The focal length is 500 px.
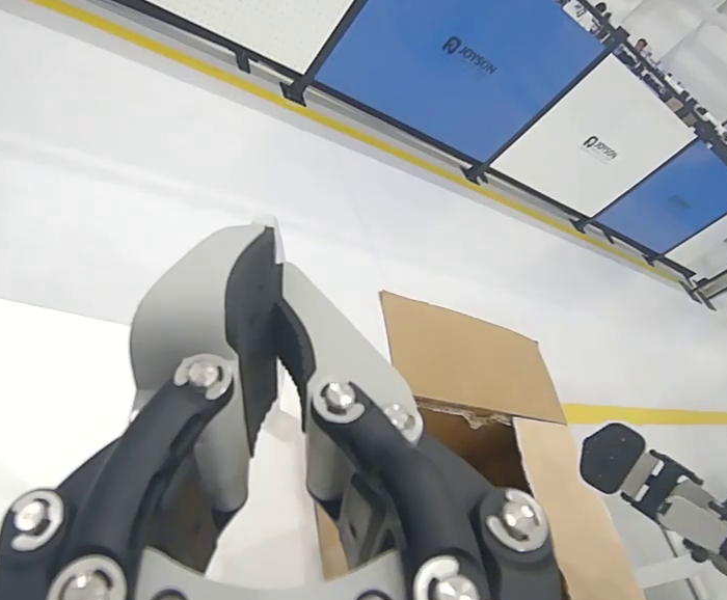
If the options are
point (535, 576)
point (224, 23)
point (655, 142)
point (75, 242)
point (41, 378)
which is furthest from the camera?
point (655, 142)

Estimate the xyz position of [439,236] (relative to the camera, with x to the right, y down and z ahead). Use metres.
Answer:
(0.369, -0.317, 2.540)

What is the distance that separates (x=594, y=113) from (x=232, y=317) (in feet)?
11.318

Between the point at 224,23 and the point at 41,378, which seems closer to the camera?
the point at 41,378

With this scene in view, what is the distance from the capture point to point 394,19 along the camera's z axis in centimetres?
229.4

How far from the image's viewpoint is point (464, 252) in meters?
2.597

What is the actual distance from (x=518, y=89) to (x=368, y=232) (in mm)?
1350

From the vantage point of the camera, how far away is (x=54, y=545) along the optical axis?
0.211 ft

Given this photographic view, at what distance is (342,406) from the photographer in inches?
3.49

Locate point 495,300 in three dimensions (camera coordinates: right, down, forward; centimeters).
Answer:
(61.3, -0.2, 250.0)

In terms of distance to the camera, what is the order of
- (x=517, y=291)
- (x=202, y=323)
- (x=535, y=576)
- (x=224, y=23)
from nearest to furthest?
(x=535, y=576) < (x=202, y=323) < (x=224, y=23) < (x=517, y=291)

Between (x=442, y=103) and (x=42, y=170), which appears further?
(x=442, y=103)

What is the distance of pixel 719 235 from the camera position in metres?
4.392

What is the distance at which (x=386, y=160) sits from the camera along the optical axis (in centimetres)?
267.5

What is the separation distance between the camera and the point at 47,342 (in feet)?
1.483

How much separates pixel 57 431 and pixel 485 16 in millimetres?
2616

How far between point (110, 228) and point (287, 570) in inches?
44.59

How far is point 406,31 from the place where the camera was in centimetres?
236.3

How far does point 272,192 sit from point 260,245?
6.114 feet

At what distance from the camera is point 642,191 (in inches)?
147.12

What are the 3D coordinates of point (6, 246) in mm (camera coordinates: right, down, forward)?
(-881, -129, 1080)

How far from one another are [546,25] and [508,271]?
4.062 feet

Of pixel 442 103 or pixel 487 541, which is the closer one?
pixel 487 541
